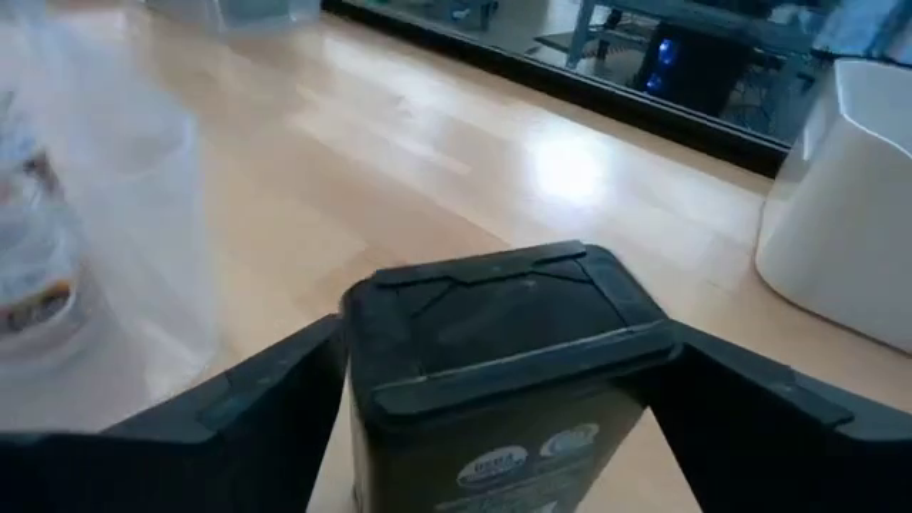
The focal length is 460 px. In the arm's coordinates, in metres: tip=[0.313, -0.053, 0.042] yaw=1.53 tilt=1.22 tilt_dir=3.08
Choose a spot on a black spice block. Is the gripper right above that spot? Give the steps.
Black spice block: pixel (492, 364)
Spot straight below the gripper: (498, 334)
Gap right in the image: about -0.006 m
Gap up in the image: about -0.026 m
Image right, in the arm's axes = (cos(yaw), sin(yaw)) = (cos(1.53), sin(1.53)) = (0.041, 0.999)
Image up, in the arm's axes = (-sin(yaw), cos(yaw)) = (-0.999, 0.041)
Move = gap right * image right + gap up * image up = -0.006 * (0.041, 0.999) + (-0.026) * (-0.999, 0.041) = (0.026, -0.007) m
Goal = tip + move = (0.313, -0.053) + (0.026, -0.007) = (0.339, -0.060) m
Distance to move = sqrt(0.026^2 + (-0.007)^2) = 0.027 m
Lined up (within 0.02 m)? 0.027 >= 0.02, so no
